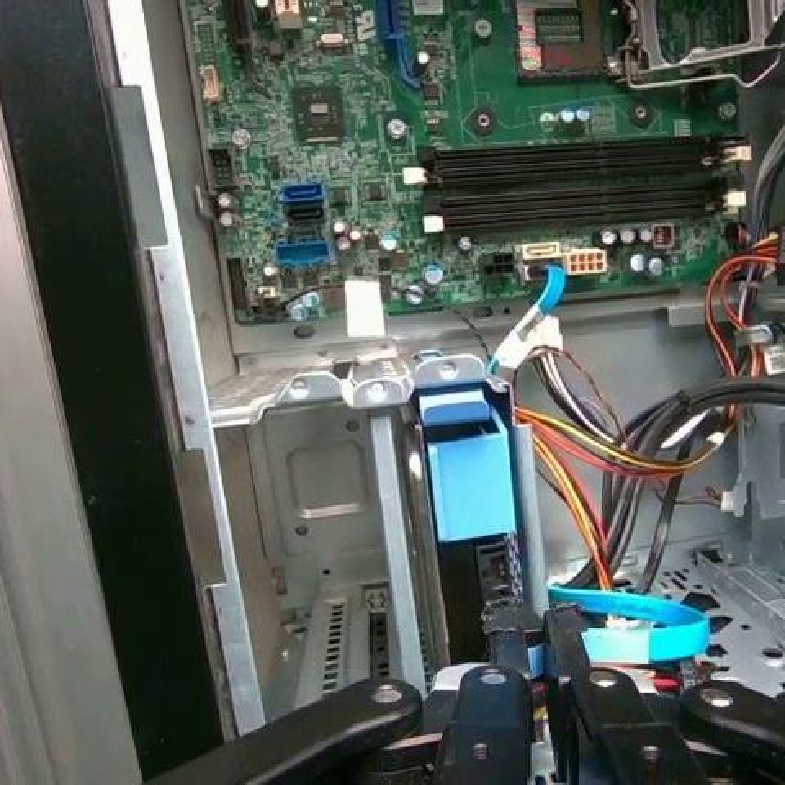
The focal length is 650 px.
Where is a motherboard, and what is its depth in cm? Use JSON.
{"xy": [439, 151], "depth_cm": 28.5}
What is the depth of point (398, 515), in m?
0.171
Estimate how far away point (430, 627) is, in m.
0.181
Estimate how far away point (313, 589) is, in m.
0.320
